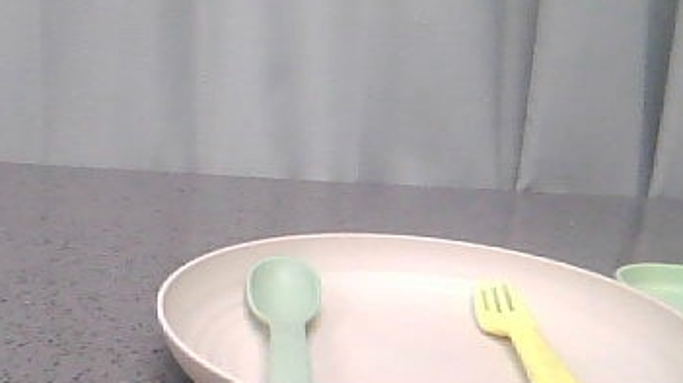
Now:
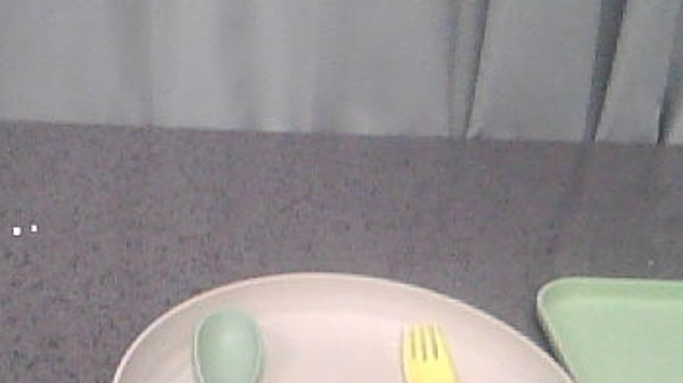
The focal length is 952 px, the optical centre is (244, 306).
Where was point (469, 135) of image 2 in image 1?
[520, 187]
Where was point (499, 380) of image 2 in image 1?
[585, 323]
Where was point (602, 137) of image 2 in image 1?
[656, 192]
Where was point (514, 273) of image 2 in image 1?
hidden
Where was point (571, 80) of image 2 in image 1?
[620, 129]
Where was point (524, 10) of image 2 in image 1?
[569, 55]
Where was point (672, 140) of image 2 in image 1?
out of view
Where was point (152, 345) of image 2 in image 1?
[202, 277]
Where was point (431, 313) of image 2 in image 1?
[502, 271]
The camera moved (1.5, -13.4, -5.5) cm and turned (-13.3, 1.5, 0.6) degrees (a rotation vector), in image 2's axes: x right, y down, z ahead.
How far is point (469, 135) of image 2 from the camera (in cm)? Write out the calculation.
Same point in image 1: (520, 187)
Lens distortion: small
Corrected for the turn = (520, 187) rotated by (13.3, -1.5, -0.6) degrees = (506, -50)
Disparity in y = -50 - 135 = -185 px
Pixels from centre = -50 - 306 = -356 px
Depth = (focal length * move down - pixels from centre * move ahead) / disparity = (952 * (-13.4) - (-356) * (-5.5)) / (-185) = (-12756.8 - 1958) / (-185) = -14714.8 / (-185) = 79.5 cm
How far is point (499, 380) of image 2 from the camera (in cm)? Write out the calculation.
Same point in image 1: (585, 323)
Lens distortion: small
Corrected for the turn = (585, 323) rotated by (13.3, -1.5, -0.6) degrees = (564, 96)
Disparity in y = 96 - 380 = -284 px
Pixels from centre = 96 - 306 = -210 px
Depth = (focal length * move down - pixels from centre * move ahead) / disparity = (952 * (-13.4) - (-210) * (-5.5)) / (-284) = (-12756.8 - 1155) / (-284) = -13911.8 / (-284) = 49.0 cm
